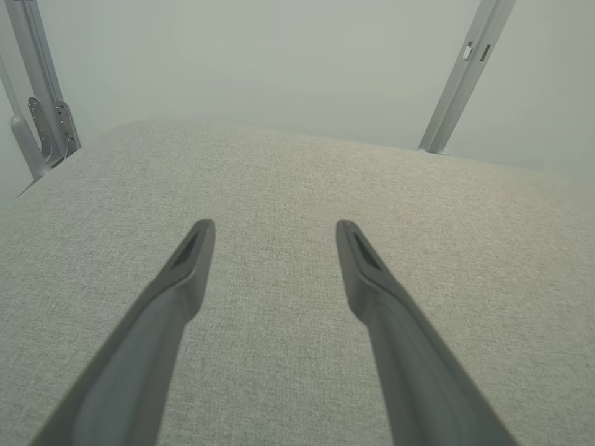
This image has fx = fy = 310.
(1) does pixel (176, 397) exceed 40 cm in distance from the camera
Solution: No
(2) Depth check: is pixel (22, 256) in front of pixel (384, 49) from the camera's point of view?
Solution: Yes
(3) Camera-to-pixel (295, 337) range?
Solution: 21.1 cm
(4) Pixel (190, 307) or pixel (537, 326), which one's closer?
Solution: Pixel (190, 307)
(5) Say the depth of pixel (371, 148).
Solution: 46.7 cm
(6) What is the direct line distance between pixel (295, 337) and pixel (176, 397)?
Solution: 8.3 cm
